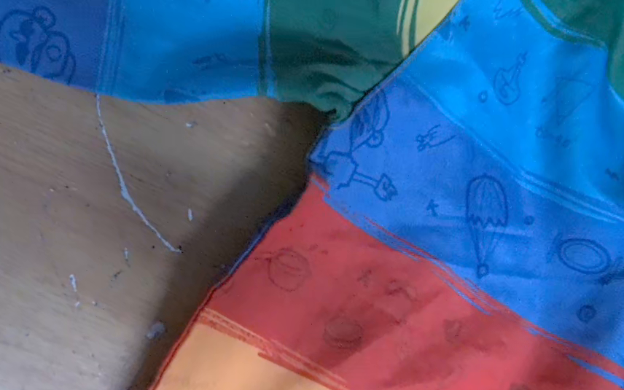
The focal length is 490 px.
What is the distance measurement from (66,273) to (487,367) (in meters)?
0.16

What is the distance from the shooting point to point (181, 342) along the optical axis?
0.16 meters

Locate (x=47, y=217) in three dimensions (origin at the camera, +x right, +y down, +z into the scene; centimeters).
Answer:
(-9.0, 0.7, 15.2)

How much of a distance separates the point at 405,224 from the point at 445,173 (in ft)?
0.08

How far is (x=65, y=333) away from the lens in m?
0.15

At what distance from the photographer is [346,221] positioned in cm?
19.1

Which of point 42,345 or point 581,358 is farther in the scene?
point 581,358

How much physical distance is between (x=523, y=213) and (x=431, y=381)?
73 millimetres

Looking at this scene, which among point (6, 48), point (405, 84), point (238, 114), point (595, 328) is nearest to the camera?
point (6, 48)

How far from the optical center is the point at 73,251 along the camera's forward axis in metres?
0.15

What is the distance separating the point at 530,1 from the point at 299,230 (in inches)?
4.95

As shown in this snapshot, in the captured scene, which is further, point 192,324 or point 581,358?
point 581,358

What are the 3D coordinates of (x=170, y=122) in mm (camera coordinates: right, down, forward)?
(-51, -24, 172)

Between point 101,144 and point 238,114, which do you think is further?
point 238,114

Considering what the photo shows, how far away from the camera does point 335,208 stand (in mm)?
190

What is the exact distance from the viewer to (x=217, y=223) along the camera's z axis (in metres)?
0.18

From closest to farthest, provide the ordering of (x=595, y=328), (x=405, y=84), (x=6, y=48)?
(x=6, y=48) < (x=405, y=84) < (x=595, y=328)

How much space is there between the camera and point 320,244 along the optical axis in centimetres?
18.7

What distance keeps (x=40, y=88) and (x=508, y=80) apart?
0.584 ft

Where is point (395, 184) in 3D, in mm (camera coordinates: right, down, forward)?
(29, -3, 200)

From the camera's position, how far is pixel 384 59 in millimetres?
200

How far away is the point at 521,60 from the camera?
0.730 feet

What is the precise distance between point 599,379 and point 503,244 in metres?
0.06
